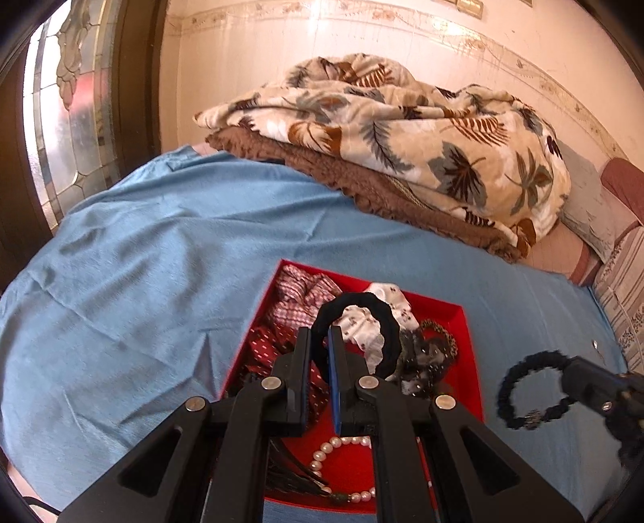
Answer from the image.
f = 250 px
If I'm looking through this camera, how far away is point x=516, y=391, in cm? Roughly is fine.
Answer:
Looks like 22 cm.
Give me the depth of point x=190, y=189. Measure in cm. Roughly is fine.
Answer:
Roughly 42 cm.
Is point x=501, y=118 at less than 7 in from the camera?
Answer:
no
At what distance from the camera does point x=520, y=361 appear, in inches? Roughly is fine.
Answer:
I'd estimate 10 in.
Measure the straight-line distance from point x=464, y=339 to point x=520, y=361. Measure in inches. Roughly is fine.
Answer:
The distance is about 6 in.
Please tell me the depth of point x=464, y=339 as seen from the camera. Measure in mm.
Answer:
Close to 248 mm.
